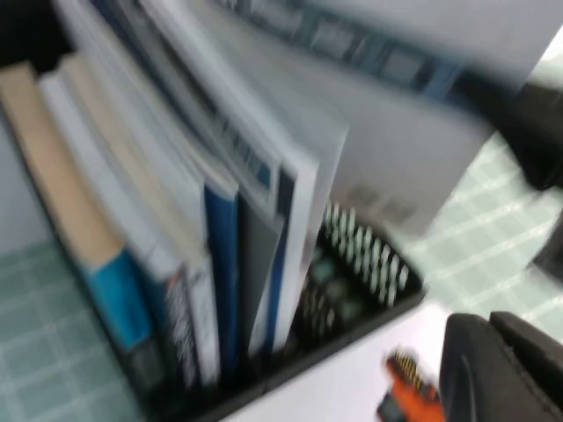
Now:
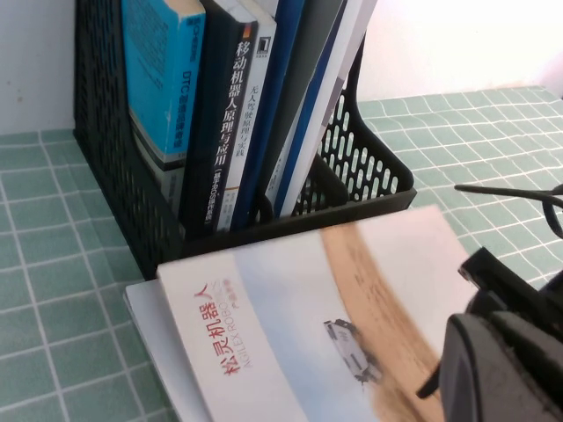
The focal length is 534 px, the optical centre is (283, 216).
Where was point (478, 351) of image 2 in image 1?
on the gripper
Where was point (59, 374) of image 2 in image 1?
out of view
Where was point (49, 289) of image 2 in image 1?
out of view
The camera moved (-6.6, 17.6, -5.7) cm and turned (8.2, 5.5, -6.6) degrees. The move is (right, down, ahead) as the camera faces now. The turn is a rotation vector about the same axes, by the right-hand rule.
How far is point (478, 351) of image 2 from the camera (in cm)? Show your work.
Same point in image 1: it moves with the camera, so can't triangulate
Depth ~ 9.4 cm
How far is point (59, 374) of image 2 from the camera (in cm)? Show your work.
Same point in image 1: out of view, so can't triangulate
Depth ~ 39.2 cm
